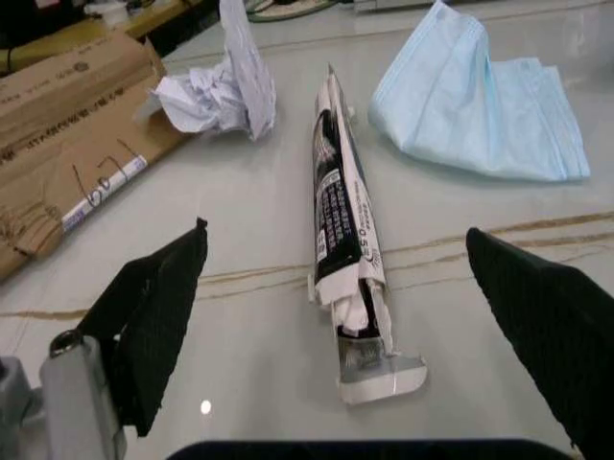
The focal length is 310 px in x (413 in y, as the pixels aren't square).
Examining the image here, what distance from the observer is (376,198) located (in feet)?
0.662

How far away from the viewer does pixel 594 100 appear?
22.8 centimetres

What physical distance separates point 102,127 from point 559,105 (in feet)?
1.164

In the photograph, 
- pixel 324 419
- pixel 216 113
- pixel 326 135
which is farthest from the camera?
pixel 216 113

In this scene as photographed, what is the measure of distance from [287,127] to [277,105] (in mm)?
46

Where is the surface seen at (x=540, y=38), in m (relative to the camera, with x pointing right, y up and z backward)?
(0.237, 0.147, -0.310)

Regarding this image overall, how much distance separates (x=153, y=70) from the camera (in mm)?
311

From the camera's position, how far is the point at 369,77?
12.80 inches

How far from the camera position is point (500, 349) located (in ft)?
0.421

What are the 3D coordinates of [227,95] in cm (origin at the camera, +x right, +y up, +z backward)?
(-6.6, 8.8, -26.5)

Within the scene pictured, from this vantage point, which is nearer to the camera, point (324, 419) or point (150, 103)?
point (324, 419)

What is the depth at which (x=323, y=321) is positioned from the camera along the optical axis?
0.152 metres

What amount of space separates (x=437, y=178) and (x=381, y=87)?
0.066 meters

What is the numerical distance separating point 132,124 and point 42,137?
2.58 inches

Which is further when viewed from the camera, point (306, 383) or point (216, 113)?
point (216, 113)

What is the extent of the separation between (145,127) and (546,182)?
31.0cm

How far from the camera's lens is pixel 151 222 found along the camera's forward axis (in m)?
0.230

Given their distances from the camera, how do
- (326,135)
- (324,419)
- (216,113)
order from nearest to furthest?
(324,419) < (326,135) < (216,113)

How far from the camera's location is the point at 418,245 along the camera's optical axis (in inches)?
6.75

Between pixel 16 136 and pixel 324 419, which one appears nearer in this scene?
pixel 324 419

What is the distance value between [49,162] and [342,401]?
0.258 metres

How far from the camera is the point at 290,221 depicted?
0.668 feet

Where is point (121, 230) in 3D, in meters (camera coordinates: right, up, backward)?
(-0.137, 0.001, -0.230)
